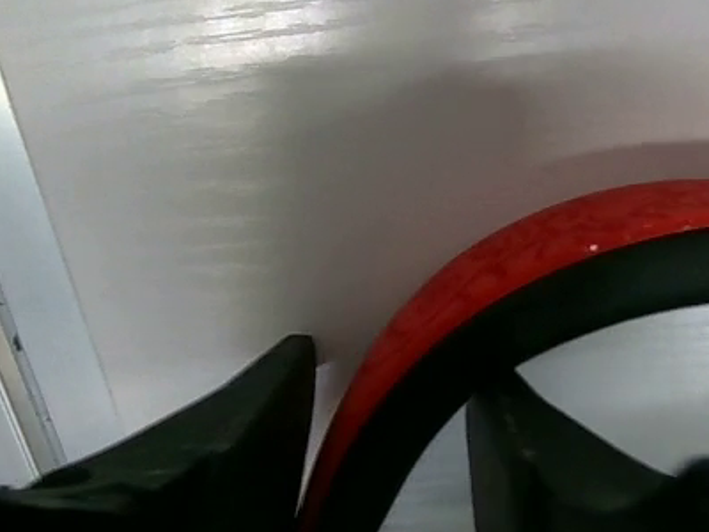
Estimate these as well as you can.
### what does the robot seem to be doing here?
gripping or reaching for a curved band

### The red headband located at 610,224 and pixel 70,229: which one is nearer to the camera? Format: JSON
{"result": "red headband located at 610,224"}

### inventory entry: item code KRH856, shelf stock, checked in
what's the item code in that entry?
the item code is KRH856.

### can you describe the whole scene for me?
a curved band, red on its outer side and black on its inner side, arcs across the lower right over a shiny pale surface. two dark gripper fingers come in from the bottom on either side of it. a lighter strip or edge runs down the left side.

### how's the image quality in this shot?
it's a bit soft and grainy, with bright glare on the pale surface near the top.

